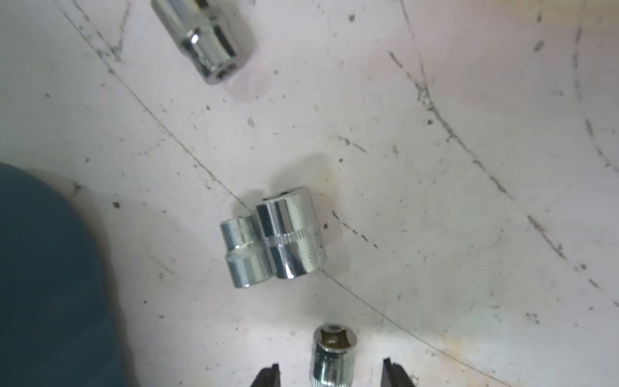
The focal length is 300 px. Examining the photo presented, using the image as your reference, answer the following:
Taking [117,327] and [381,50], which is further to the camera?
[117,327]

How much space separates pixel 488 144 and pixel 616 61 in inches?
1.77

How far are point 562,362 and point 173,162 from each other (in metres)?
0.167

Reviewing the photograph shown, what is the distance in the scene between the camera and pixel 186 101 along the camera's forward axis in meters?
0.113

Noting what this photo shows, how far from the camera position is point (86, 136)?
0.120m

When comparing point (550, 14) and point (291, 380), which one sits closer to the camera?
point (550, 14)

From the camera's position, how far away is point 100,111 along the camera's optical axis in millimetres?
118

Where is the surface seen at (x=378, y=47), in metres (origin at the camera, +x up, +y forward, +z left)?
(0.046, 0.102, -0.024)

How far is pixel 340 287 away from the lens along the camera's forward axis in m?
0.115

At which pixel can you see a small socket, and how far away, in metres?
(327,376), 0.103 metres

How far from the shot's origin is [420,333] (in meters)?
0.112

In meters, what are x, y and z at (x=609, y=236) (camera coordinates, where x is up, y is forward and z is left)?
(-0.014, 0.099, -0.108)

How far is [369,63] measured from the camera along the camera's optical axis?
4.06 inches

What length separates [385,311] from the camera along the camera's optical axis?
0.113 m

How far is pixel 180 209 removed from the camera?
0.390 ft

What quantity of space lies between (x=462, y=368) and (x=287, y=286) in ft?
0.254

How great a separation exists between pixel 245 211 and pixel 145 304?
2.32 inches
